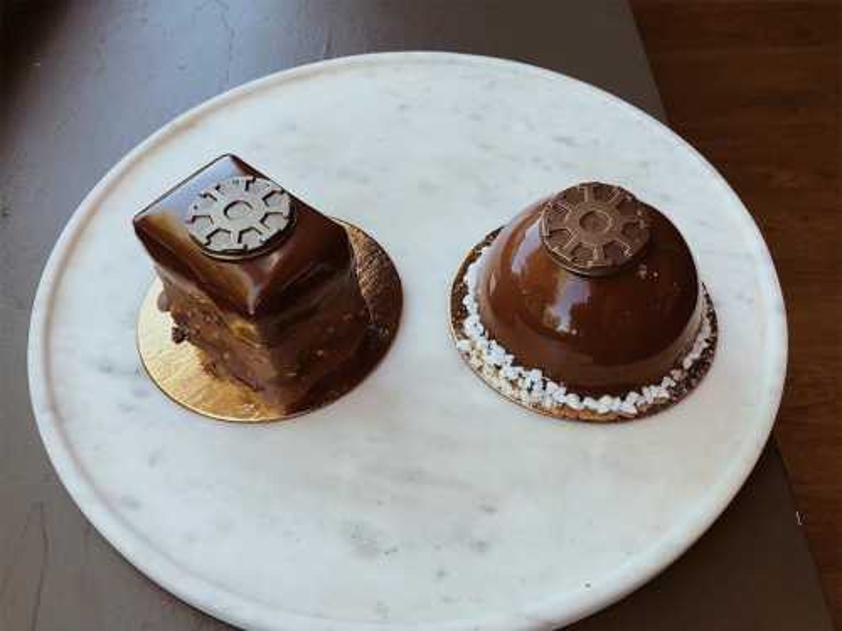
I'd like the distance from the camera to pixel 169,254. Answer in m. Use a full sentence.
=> The estimated depth of pixel 169,254 from the camera is 0.422 metres.
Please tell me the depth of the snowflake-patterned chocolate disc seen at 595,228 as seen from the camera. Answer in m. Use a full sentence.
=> The z-distance from the camera to the snowflake-patterned chocolate disc seen at 595,228 is 0.423 metres.
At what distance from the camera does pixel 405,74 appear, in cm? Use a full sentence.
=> The distance between the lens and pixel 405,74 is 55.1 centimetres.
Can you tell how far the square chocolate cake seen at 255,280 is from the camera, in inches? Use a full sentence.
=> The square chocolate cake seen at 255,280 appears at a camera distance of 16.1 inches.
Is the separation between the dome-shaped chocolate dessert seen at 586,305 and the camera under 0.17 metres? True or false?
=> false
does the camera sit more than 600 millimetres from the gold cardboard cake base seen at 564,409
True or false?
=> false
